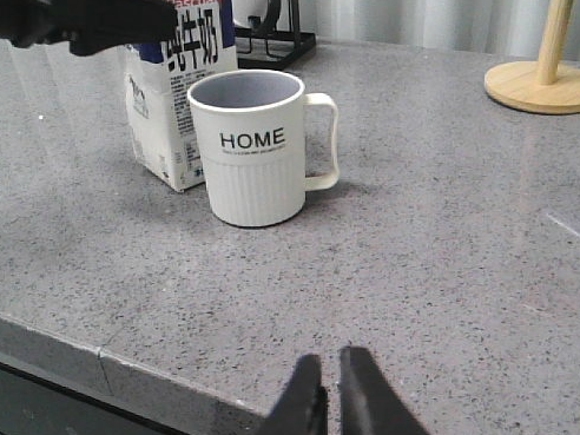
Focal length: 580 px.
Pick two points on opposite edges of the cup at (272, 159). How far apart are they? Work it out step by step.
Real size ≈ 11.0 cm
Endpoints: (255, 70), (285, 220)
Apparent size = sqrt((285 - 255)^2 + (220 - 70)^2) = 153 px
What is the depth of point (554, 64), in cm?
58.0
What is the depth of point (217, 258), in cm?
39.1
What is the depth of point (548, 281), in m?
0.357
